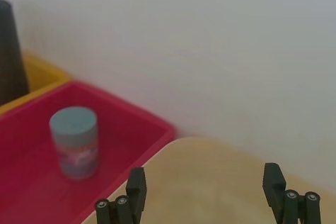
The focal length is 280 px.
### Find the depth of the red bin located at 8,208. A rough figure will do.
12 inches

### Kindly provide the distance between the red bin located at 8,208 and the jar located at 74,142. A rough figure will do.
4 inches

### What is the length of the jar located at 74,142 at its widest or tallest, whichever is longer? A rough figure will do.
3 inches

